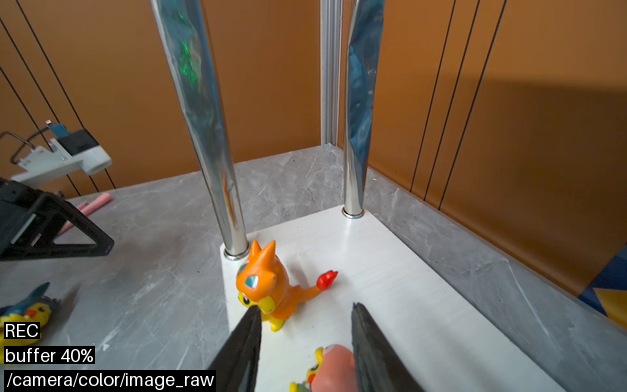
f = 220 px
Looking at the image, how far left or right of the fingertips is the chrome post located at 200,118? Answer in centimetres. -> 8.3 centimetres left.
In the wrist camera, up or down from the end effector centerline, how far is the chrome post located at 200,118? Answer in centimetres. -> 5.5 centimetres up.
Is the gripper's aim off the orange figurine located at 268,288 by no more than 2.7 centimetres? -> No.
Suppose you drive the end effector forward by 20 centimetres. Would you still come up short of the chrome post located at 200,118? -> No.
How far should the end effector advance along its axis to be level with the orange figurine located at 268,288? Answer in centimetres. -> 4.7 centimetres.
